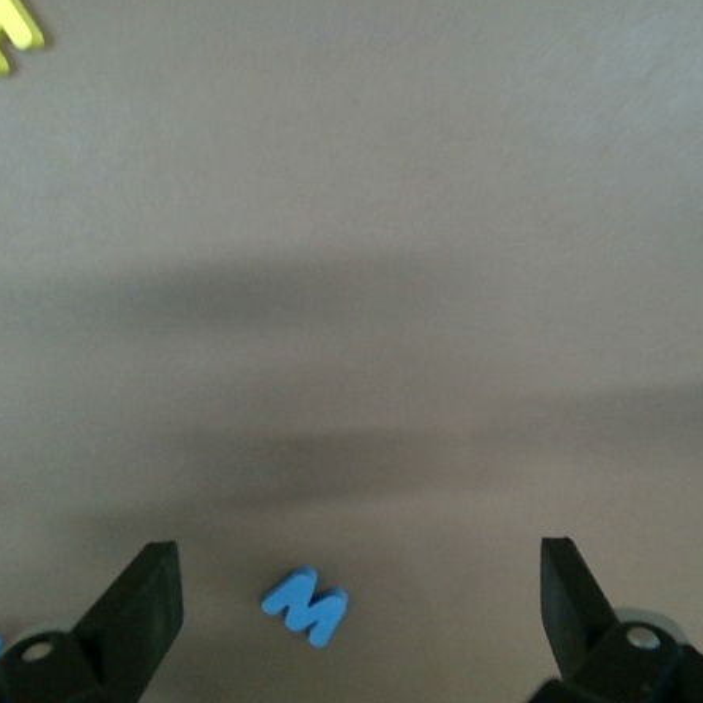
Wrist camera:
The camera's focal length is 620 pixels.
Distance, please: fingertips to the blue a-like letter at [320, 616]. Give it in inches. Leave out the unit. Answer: 6.6
